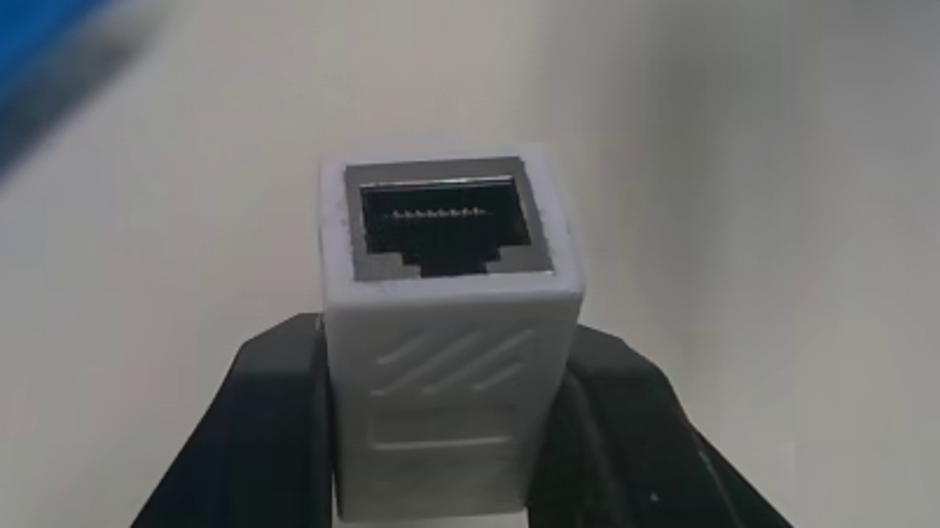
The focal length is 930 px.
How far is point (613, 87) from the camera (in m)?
0.211
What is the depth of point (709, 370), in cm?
15.4
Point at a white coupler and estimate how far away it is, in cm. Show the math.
Pixel: (450, 325)
Edges: (329, 342), (577, 328)
Span in the image = √((577 − 329)² + (342 − 328)²) = 248 px
Physical span ≈ 2.0 cm
Distance = focal length × physical span ÷ span in the image = 930 × 2.0 ÷ 248 = 7.5 cm
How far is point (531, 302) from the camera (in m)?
0.073
